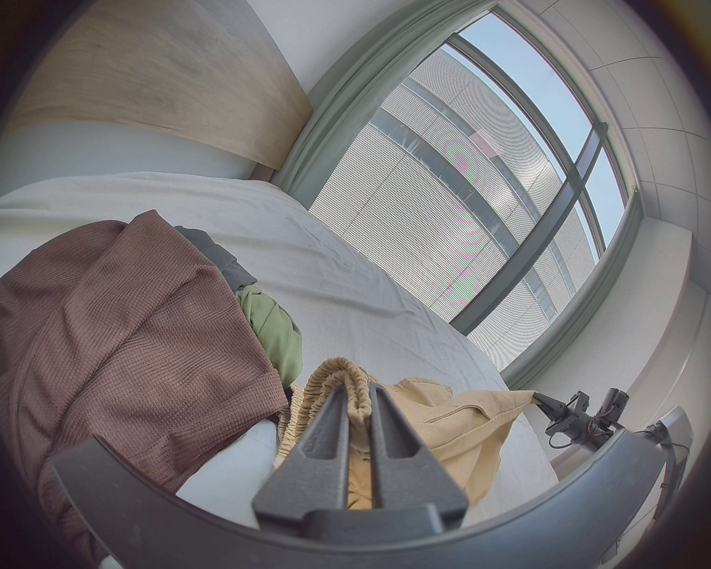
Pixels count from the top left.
Find the depth of the point at (421, 119). (Unit: metres) A rough figure will do. Answer in JSON.
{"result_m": 0.89}
What distance is the point at (454, 236) from the camera at, in metres? A rough figure will do. Answer in JSON.
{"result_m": 1.14}
How much distance lies between the point at (496, 376) and the point at (294, 232), point to point, in metres? A rough figure will do. Answer in JSON.
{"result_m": 1.39}
From the point at (421, 119), how far is the point at (279, 366), in metres? A rough figure will do. Answer in JSON.
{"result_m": 1.36}
The point at (294, 232) further away than the point at (496, 376)? Answer in JSON.
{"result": false}
Estimate the distance between the camera and the point at (320, 190). (Unit: metres) A rough figure will do. Answer in JSON.
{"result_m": 0.99}
Roughly how far is the point at (320, 190) from the point at (401, 127) in the actual scene, in metres? A rough figure will do. Answer in JSON.
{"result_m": 0.62}
